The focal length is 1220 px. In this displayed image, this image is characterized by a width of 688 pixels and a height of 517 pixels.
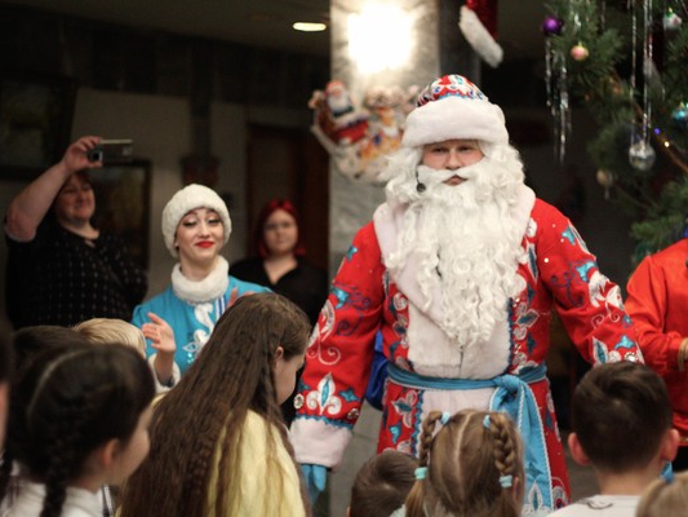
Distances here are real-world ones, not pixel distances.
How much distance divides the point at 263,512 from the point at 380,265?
4.00ft

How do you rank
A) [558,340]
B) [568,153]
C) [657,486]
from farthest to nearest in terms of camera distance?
[568,153]
[558,340]
[657,486]

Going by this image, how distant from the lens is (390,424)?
3.41m

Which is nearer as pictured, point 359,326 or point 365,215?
point 359,326

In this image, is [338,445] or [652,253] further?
[652,253]

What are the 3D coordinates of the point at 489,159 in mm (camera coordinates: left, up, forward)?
(-404, 274, 3380)

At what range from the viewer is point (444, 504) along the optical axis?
7.22ft

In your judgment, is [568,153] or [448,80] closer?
[448,80]

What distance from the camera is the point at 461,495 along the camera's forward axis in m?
2.19

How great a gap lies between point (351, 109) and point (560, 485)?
1842 mm

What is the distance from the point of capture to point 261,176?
7.97m

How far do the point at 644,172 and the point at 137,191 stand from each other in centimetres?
364

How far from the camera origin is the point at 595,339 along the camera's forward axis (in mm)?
3228

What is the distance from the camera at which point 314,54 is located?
319 inches

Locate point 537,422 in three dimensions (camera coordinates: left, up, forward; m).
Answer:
(-0.52, -0.44, 3.28)

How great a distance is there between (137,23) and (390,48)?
2.61 meters

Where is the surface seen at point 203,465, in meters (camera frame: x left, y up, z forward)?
(0.27, -0.39, 2.32)

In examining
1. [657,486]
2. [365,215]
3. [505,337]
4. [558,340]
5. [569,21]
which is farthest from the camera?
[558,340]

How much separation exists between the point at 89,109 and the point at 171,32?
781 mm

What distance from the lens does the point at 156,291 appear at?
716cm

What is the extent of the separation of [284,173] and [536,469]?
5122 mm

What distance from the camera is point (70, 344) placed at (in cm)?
206

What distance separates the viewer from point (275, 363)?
2553 mm
